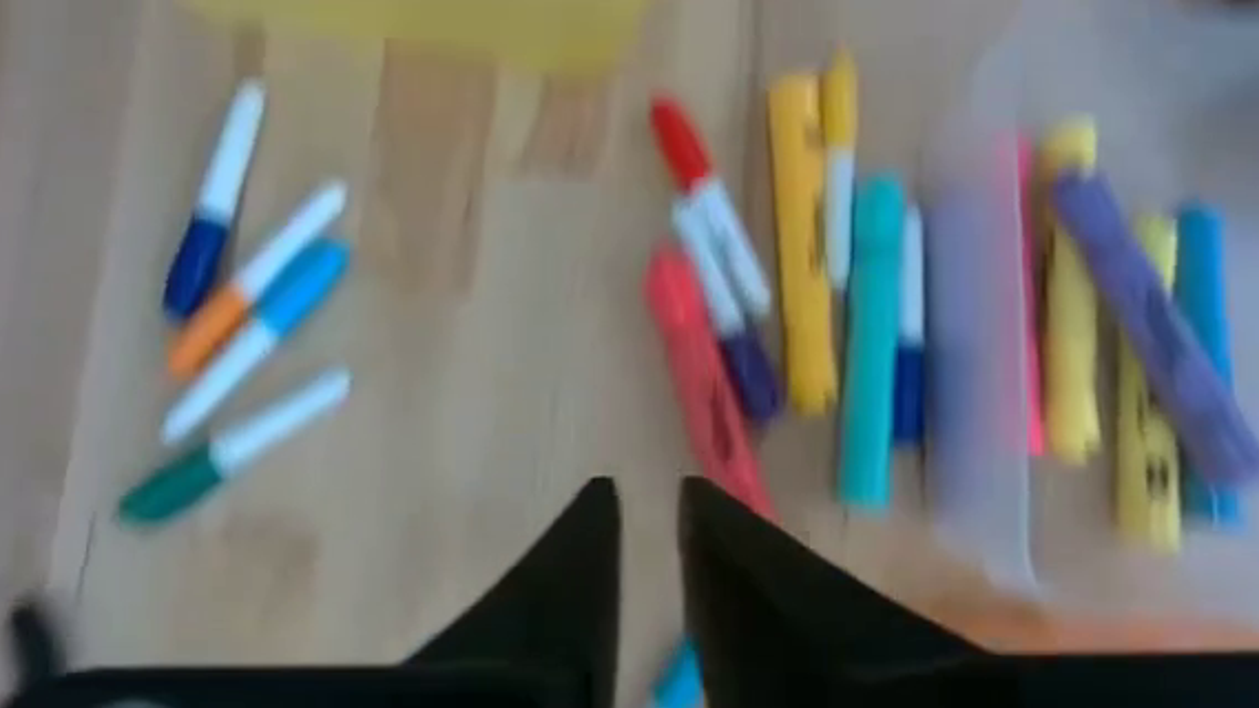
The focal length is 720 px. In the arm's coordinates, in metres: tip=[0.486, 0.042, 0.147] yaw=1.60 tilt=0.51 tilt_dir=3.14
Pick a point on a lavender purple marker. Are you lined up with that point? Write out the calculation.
Lavender purple marker: at (1220, 441)
Going straight down, the gripper lands at: (616, 508)
Error right in the image ≈ 0.207 m
Error up in the image ≈ 0.022 m
Image right, in the arm's axes = (cos(yaw), sin(yaw)) = (cos(1.60), sin(1.60)) = (-0.029, 1.000)
Image up, in the arm's axes = (-sin(yaw), cos(yaw)) = (-1.000, -0.029)
Move = error right * image right + error up * image up = 0.207 * (-0.029, 1.000) + 0.022 * (-1.000, -0.029) = (-0.028, 0.206) m
Goal = tip + move = (0.486, 0.042) + (-0.028, 0.206) = (0.458, 0.248) m
Length of the move = sqrt((-0.028)^2 + 0.206^2) = 0.208 m
Lined up (within 0.02 m)? 0.208 >= 0.02, so no
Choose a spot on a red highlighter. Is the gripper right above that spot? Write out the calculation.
Red highlighter: at (722, 450)
Going straight down, the gripper lands at: (616, 508)
Error right in the image ≈ 0.038 m
Error up in the image ≈ 0.021 m
Image right, in the arm's axes = (cos(yaw), sin(yaw)) = (cos(1.60), sin(1.60)) = (-0.029, 1.000)
Image up, in the arm's axes = (-sin(yaw), cos(yaw)) = (-1.000, -0.029)
Move = error right * image right + error up * image up = 0.038 * (-0.029, 1.000) + 0.021 * (-1.000, -0.029) = (-0.022, 0.037) m
Goal = tip + move = (0.486, 0.042) + (-0.022, 0.037) = (0.464, 0.079) m
Length of the move = sqrt((-0.022)^2 + 0.037^2) = 0.043 m
Lined up (within 0.02 m)? 0.043 >= 0.02, so no
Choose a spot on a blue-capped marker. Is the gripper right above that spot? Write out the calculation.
Blue-capped marker: at (206, 233)
Going straight down, the gripper lands at: (616, 508)
Error right in the image ≈ -0.143 m
Error up in the image ≈ 0.095 m
Image right, in the arm's axes = (cos(yaw), sin(yaw)) = (cos(1.60), sin(1.60)) = (-0.029, 1.000)
Image up, in the arm's axes = (-sin(yaw), cos(yaw)) = (-1.000, -0.029)
Move = error right * image right + error up * image up = -0.143 * (-0.029, 1.000) + 0.095 * (-1.000, -0.029) = (-0.091, -0.146) m
Goal = tip + move = (0.486, 0.042) + (-0.091, -0.146) = (0.395, -0.104) m
Length of the move = sqrt((-0.091)^2 + (-0.146)^2) = 0.172 m
Lined up (within 0.02 m)? 0.172 >= 0.02, so no
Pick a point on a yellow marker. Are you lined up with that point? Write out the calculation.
Yellow marker: at (797, 144)
Going straight down, the gripper lands at: (616, 508)
Error right in the image ≈ 0.068 m
Error up in the image ≈ 0.132 m
Image right, in the arm's axes = (cos(yaw), sin(yaw)) = (cos(1.60), sin(1.60)) = (-0.029, 1.000)
Image up, in the arm's axes = (-sin(yaw), cos(yaw)) = (-1.000, -0.029)
Move = error right * image right + error up * image up = 0.068 * (-0.029, 1.000) + 0.132 * (-1.000, -0.029) = (-0.134, 0.064) m
Goal = tip + move = (0.486, 0.042) + (-0.134, 0.064) = (0.352, 0.106) m
Length of the move = sqrt((-0.134)^2 + 0.064^2) = 0.148 m
Lined up (within 0.02 m)? 0.148 >= 0.02, so no
